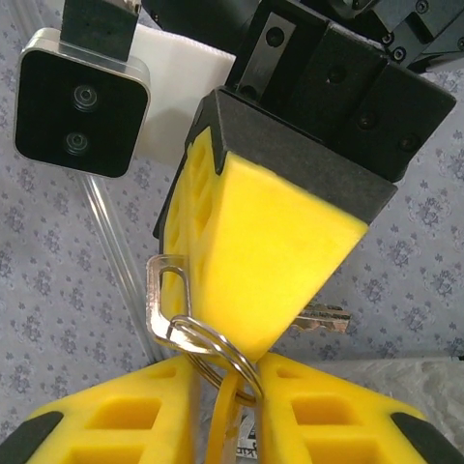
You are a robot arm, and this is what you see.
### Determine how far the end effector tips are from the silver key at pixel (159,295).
0.030m.

